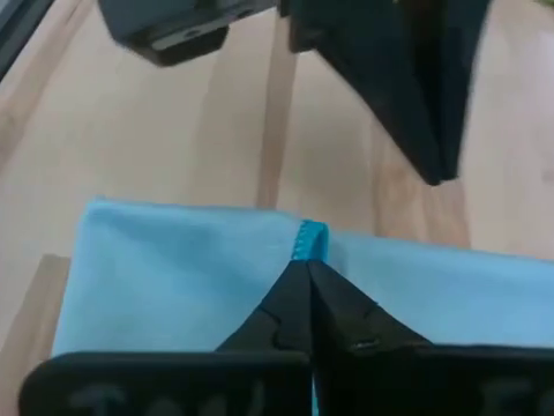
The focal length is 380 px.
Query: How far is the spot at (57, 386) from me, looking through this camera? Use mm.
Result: 34 mm
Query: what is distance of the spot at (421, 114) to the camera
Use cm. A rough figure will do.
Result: 13 cm
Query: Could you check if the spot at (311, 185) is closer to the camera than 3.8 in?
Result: No
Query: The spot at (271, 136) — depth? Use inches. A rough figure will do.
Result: 7 in
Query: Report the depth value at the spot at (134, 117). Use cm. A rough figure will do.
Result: 18 cm
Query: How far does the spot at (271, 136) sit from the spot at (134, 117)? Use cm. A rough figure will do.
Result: 7 cm
